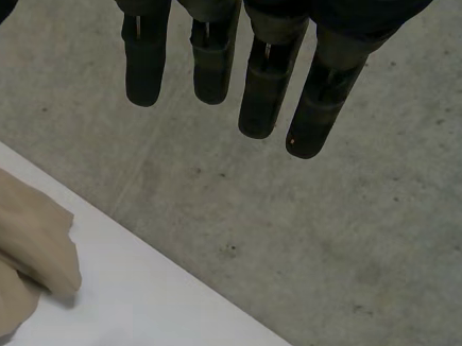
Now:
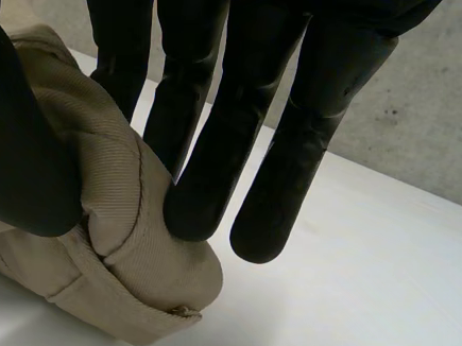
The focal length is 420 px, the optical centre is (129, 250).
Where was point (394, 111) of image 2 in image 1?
[233, 247]
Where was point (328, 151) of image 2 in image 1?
[182, 267]
